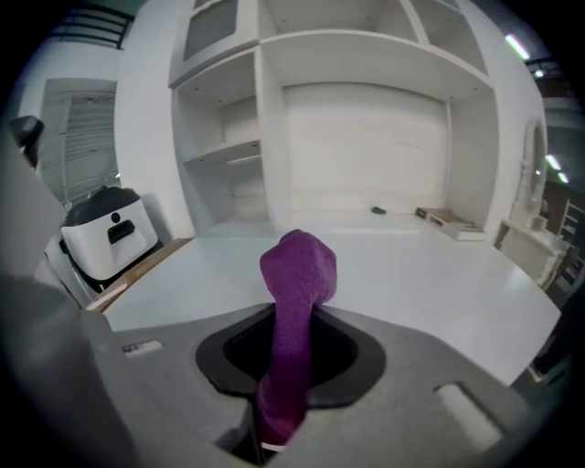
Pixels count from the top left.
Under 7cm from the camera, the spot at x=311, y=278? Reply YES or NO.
NO.

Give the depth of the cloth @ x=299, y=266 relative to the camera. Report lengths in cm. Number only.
10.3

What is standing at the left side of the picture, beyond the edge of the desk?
It's a white and black machine with a rounded dark top.

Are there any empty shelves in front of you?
Yes, there are.

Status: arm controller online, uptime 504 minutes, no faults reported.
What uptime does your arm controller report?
The arm controller reports an uptime of 504 minutes.

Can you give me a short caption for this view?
A purple fabric item sits in a gripper in front of a white desk with built-in shelves.

